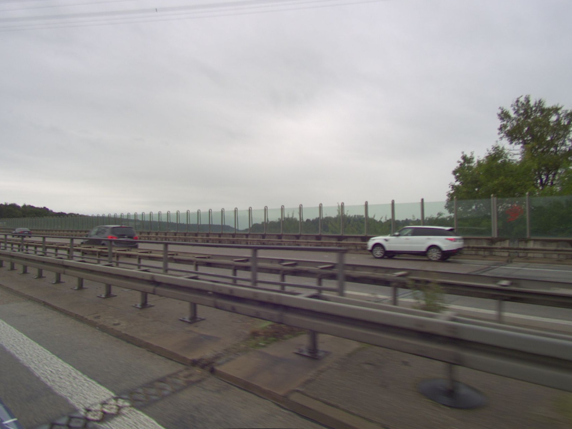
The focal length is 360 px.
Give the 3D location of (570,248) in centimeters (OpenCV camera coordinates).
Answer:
(1412, 165, 1875)

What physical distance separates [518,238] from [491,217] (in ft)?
12.3

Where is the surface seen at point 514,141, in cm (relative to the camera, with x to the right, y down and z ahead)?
(2446, -768, 3995)

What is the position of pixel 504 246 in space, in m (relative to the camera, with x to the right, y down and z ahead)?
(9.92, 1.41, 16.97)

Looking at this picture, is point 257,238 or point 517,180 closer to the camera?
point 517,180

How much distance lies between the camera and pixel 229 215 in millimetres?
35905

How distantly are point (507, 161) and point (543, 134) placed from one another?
15.6 meters

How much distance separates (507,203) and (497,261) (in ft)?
20.8

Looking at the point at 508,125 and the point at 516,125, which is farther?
the point at 508,125

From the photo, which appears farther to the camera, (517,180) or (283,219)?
(283,219)

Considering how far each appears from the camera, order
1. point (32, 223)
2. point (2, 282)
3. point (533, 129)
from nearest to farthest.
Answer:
point (2, 282)
point (533, 129)
point (32, 223)

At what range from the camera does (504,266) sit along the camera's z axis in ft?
55.2

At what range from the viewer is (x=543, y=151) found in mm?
38772

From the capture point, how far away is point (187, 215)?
133 feet

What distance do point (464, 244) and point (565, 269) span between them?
384 cm

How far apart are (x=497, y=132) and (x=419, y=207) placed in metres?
21.6

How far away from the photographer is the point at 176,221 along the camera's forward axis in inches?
1635

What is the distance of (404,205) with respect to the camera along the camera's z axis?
25.0 meters

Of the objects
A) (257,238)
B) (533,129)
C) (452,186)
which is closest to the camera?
(452,186)

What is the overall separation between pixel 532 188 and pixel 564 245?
4.39m

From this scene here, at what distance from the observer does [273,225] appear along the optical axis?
3820cm

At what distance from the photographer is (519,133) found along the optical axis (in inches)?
1613

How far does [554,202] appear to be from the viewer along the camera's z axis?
77.5ft
